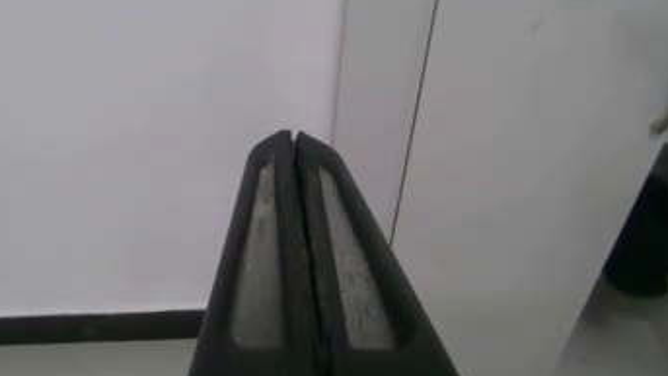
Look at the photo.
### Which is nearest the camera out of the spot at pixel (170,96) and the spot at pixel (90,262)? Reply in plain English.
The spot at pixel (170,96), I think.

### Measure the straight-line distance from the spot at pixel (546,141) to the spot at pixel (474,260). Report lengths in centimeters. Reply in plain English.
roughly 17.3 cm

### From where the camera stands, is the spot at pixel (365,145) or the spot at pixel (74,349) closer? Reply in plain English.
Pretty sure it's the spot at pixel (365,145).

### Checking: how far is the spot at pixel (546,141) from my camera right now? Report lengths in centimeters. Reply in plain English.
68.4 cm from the camera.

